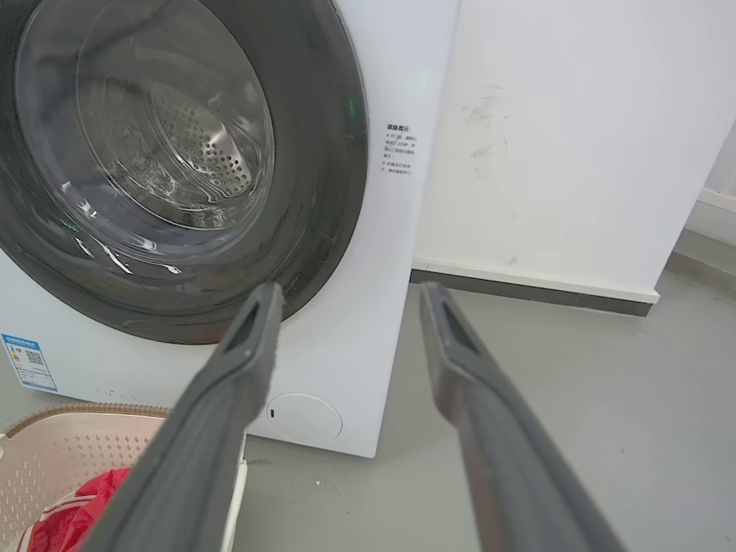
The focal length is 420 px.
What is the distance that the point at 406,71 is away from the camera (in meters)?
0.38

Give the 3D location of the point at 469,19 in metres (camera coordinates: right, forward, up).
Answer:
(0.201, 0.844, 0.513)

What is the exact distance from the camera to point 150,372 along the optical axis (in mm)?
612

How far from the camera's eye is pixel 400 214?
1.456ft

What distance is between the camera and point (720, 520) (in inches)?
25.95

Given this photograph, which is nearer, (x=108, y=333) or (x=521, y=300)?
(x=108, y=333)

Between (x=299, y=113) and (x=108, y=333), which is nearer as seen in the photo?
(x=299, y=113)

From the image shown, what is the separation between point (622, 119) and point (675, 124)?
0.11 m

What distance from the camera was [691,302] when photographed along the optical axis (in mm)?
1233

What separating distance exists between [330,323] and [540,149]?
708 mm

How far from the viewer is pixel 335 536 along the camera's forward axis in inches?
22.68

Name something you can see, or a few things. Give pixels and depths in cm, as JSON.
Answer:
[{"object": "white washing machine", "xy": [389, 224], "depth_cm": 45.1}, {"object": "white wall", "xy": [609, 123], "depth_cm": 92.6}, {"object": "pale plastic basket", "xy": [55, 446], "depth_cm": 52.1}]

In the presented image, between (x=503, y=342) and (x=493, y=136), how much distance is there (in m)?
0.47

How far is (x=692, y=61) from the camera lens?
0.85 m

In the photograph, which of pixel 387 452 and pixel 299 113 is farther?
pixel 387 452

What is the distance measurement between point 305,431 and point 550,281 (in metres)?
0.77

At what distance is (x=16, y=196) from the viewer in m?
0.46

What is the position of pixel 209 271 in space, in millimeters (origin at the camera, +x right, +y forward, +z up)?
(-187, 484, 5)
